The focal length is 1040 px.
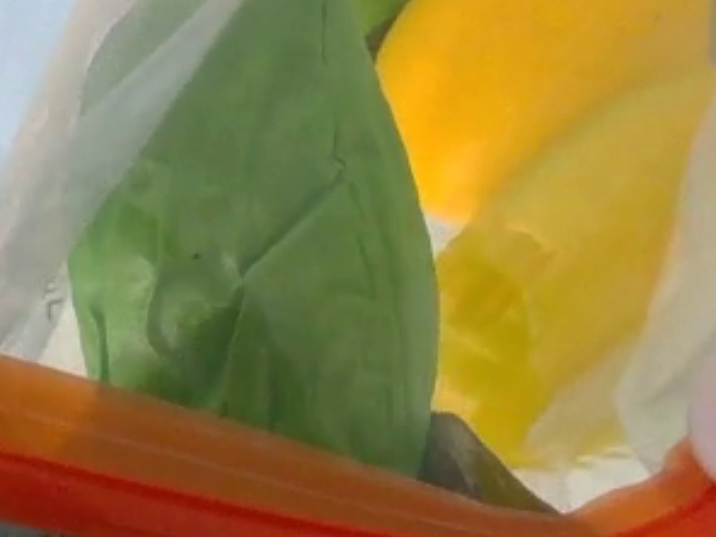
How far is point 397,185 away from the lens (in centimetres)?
11.7

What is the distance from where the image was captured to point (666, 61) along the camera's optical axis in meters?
0.23

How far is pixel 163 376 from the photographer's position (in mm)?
109

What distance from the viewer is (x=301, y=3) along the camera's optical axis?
0.11 meters

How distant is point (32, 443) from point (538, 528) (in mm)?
47

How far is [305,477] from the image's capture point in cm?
9.3

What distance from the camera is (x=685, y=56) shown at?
0.23m

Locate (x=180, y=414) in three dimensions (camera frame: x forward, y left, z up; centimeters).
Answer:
(9.5, 1.7, -1.4)

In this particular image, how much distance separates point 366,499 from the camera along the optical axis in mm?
93

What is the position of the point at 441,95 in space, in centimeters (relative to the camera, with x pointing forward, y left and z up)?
(22.8, -1.8, 3.7)

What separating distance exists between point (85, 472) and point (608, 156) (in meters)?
0.16

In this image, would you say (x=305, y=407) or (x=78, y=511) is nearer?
(x=78, y=511)

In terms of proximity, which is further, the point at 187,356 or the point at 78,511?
the point at 187,356

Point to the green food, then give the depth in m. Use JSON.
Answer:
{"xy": [247, 262], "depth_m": 0.110}

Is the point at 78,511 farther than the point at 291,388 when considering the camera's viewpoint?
No

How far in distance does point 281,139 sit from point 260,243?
11mm

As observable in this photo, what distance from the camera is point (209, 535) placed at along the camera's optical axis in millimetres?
85

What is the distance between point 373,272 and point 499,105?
0.12m
